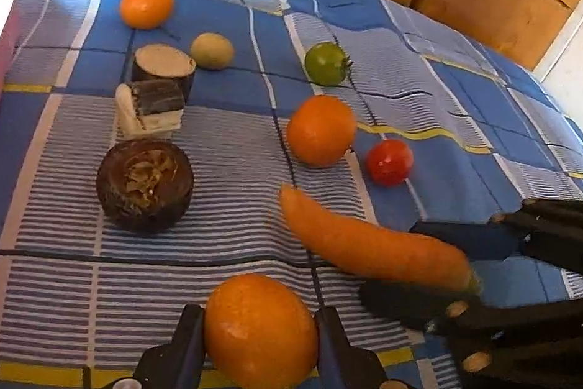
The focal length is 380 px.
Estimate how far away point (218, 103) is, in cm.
22.2
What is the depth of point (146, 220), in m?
0.14
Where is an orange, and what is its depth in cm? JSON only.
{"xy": [260, 333], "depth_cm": 10.5}
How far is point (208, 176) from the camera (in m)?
0.18
